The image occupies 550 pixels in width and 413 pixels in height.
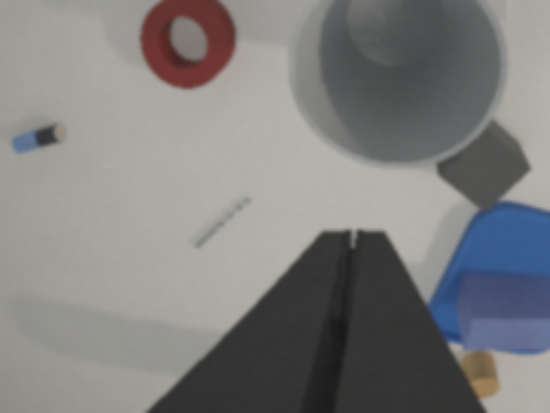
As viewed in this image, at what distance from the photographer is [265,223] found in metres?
0.380

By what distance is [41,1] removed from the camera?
1.063 ft

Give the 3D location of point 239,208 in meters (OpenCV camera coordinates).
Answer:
(-0.026, 0.002, 0.374)

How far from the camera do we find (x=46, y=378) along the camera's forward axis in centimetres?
58.1

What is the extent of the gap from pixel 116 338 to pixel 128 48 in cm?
29.6

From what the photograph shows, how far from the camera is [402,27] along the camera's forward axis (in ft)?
0.919

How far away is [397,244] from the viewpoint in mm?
368

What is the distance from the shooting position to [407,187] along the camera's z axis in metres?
0.341

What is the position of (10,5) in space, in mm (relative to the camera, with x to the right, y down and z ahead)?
(-205, -135, 331)

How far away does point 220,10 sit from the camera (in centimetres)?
29.2

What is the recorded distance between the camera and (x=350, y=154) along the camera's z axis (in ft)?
0.721

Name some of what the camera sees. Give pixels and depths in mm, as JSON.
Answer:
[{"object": "block", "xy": [508, 312], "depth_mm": 328}, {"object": "cup", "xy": [397, 64], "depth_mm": 293}, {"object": "tray", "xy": [527, 253], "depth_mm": 349}]
